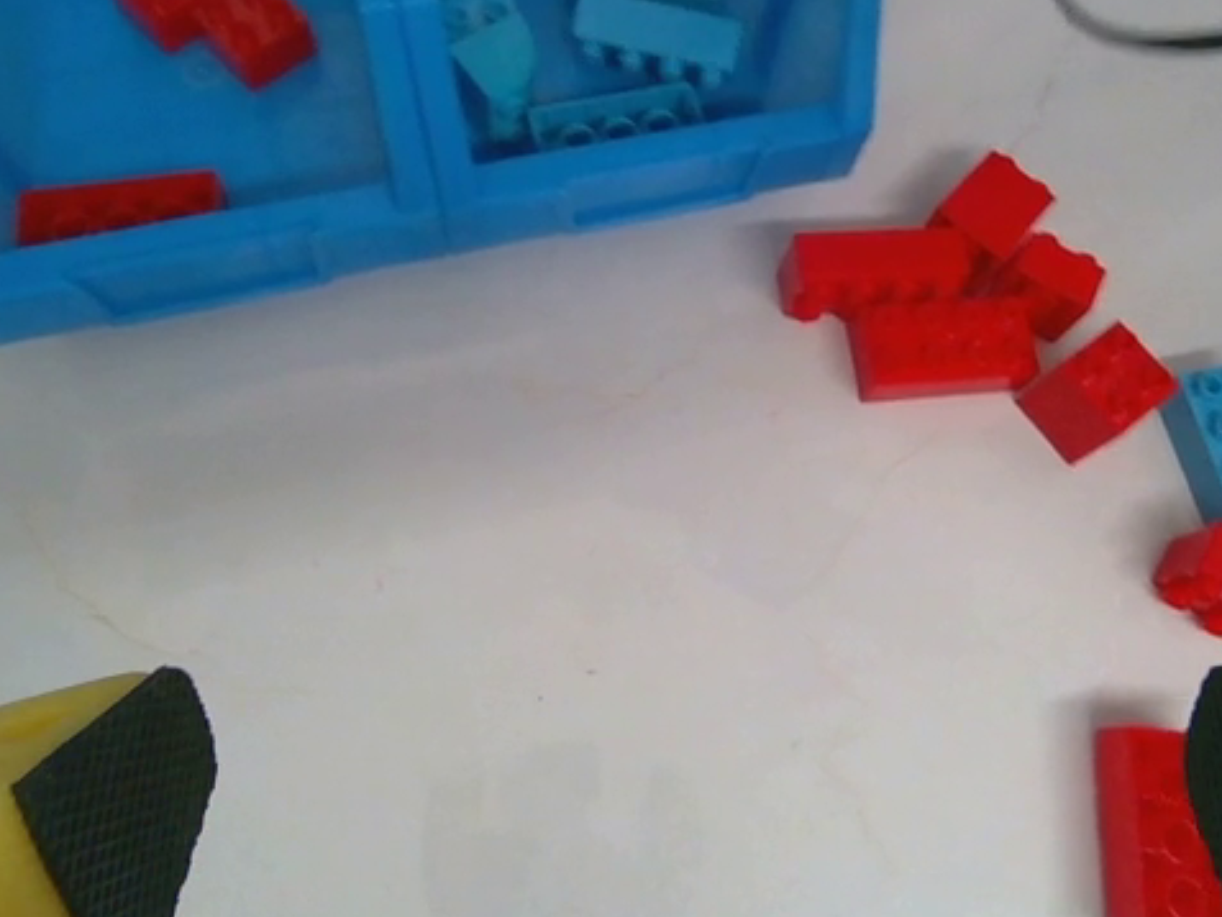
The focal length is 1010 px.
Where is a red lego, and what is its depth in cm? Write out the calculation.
Position in the image: (1113, 385)
Opposite edges: (1043, 434), (1150, 354)
Apparent size = sqrt((1150 - 1043)^2 + (434 - 354)^2) = 134 px
Real size ≈ 4.6 cm
Depth = focal length * real size / apparent size = 1010 * 4.6 / 134 = 34.7 cm
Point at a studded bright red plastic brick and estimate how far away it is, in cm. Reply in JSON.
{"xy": [1164, 892], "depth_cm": 29.6}
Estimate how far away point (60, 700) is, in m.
0.085
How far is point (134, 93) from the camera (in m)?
0.381
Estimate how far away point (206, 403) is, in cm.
34.3
